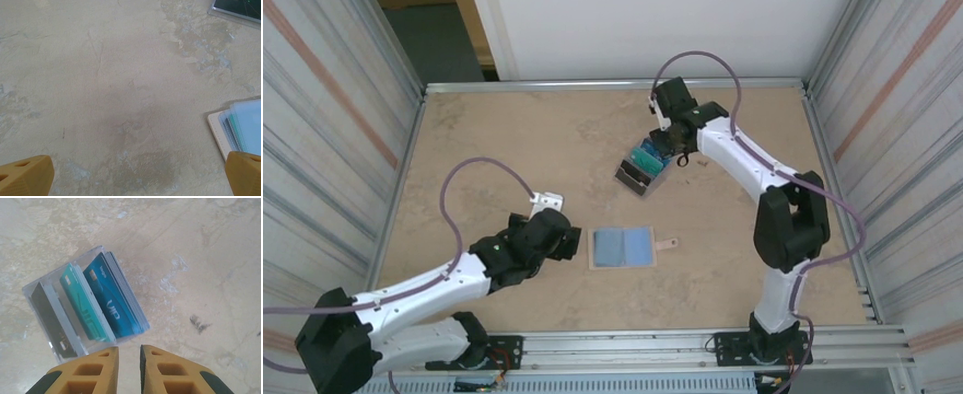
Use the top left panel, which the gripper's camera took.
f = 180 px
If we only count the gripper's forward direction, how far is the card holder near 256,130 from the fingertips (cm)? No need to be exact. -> It's 9 centimetres.
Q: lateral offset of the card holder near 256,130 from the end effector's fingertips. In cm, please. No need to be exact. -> Something like 13 centimetres to the right.
